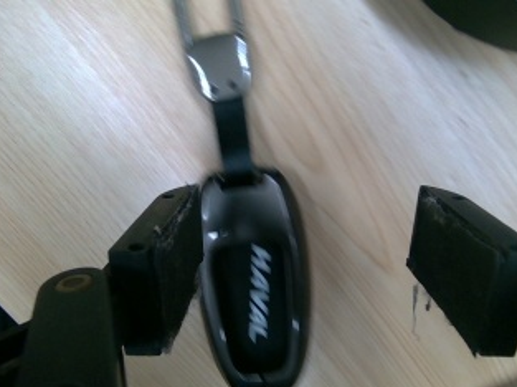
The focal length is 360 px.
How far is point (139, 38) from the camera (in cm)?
12.3
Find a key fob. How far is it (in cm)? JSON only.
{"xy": [253, 270], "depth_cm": 12.1}
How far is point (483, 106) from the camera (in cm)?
12.9
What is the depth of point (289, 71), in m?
0.126
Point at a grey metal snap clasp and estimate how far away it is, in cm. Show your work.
Location: (217, 53)
Edges: (186, 52), (245, 43)
Apparent span = sqrt((245 - 186)^2 + (52 - 43)^2) = 60 px
Real span ≈ 1.9 cm
Depth = focal length * real span / apparent span = 360 * 1.9 / 60 = 11.4 cm
